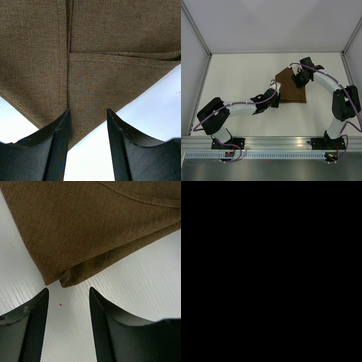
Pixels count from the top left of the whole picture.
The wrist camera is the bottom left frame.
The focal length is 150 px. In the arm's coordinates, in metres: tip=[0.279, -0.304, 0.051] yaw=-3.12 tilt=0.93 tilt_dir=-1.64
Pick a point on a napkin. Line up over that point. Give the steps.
Napkin: at (97, 226)
Going straight down, the gripper lands at: (65, 288)
Error right in the picture: about 0.041 m
Error up in the picture: about 0.075 m
Picture right, in the arm's axes = (cos(yaw), sin(yaw)) = (cos(-3.12), sin(-3.12)) = (-1.000, -0.022)
Picture up, in the arm's axes = (-sin(yaw), cos(yaw)) = (0.022, -1.000)
Move = error right * picture right + error up * picture up = 0.041 * (-1.000, -0.022) + 0.075 * (0.022, -1.000) = (-0.039, -0.076) m
Target = tip + move = (0.279, -0.304) + (-0.039, -0.076) = (0.240, -0.380) m
Length of the move = sqrt((-0.039)^2 + (-0.076)^2) = 0.085 m
Already lined up (within 0.02 m)? 0.085 >= 0.02, so no
